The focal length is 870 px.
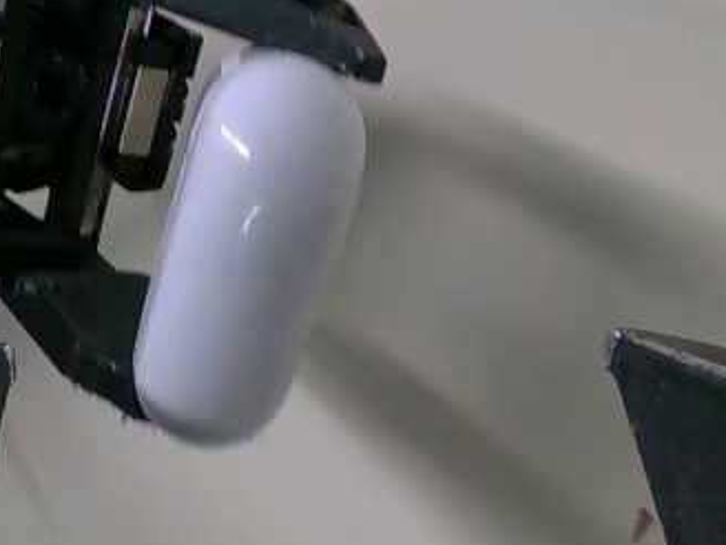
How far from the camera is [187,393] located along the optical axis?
10.8 cm

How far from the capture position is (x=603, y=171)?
21.9 centimetres

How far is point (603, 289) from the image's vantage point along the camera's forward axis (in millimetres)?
206

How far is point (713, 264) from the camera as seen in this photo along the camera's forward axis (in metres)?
0.196

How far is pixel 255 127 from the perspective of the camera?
10.2 cm

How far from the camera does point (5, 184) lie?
175mm

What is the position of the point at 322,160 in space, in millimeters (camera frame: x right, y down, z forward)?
(-5, -13, 103)

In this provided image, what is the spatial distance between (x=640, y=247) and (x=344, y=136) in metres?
0.120

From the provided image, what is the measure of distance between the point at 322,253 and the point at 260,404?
0.070ft

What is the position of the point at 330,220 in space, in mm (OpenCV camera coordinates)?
(-4, -6, 106)

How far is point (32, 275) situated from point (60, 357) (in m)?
0.023

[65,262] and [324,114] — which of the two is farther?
[65,262]

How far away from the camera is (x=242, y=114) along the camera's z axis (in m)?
0.103

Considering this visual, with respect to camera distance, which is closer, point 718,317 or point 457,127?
point 718,317

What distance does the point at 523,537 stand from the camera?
189 millimetres

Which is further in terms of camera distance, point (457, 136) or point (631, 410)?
point (457, 136)

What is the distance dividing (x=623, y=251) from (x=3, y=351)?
15.2 cm

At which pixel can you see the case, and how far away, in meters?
(251, 244), 0.102 meters
